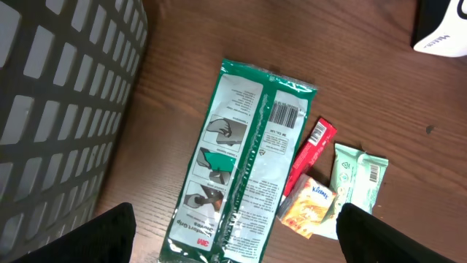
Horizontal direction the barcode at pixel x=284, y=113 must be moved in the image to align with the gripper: left.
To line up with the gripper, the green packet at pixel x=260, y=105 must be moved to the left in this image.
